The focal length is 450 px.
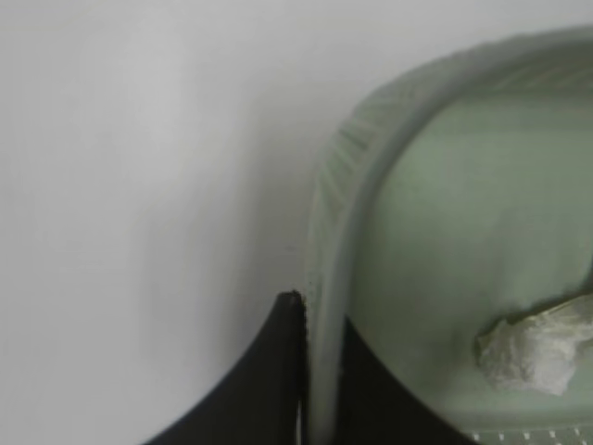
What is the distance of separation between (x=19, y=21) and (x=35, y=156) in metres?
0.06

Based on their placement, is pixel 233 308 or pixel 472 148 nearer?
pixel 472 148

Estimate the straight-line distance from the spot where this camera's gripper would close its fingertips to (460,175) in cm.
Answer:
9.1

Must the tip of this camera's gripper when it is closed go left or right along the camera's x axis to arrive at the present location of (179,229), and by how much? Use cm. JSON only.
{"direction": "left", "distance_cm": 5.9}

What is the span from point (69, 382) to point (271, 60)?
0.18 m

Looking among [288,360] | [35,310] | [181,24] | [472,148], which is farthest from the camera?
[35,310]

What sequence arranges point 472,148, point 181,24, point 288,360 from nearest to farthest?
1. point 288,360
2. point 472,148
3. point 181,24

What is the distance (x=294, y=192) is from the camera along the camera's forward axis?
0.21 metres

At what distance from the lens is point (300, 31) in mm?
200

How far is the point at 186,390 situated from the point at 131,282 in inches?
2.50

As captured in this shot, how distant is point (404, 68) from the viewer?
20.5 cm

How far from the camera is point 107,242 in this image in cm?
21.5

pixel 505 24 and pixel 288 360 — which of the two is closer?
pixel 288 360

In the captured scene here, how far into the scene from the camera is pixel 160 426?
23.7cm

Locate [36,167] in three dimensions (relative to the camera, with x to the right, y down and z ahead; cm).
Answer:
(-11.8, -1.9, 20.7)

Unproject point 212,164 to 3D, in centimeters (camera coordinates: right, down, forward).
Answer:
(-4.0, -2.1, 21.0)

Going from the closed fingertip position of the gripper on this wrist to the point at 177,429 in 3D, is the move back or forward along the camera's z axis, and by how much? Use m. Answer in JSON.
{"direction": "back", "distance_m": 0.056}

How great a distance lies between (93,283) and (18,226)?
4.2 centimetres

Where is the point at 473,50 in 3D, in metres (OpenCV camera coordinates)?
(0.076, -0.069, 0.200)

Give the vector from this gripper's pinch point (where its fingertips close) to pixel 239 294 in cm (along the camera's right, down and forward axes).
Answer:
(-3.2, 0.9, 10.4)

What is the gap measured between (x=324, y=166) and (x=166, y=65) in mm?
83

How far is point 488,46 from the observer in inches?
7.88

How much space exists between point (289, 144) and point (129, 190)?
0.08 meters

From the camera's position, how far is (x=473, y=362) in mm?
191

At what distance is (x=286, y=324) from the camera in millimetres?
98

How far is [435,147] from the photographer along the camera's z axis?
0.17 metres
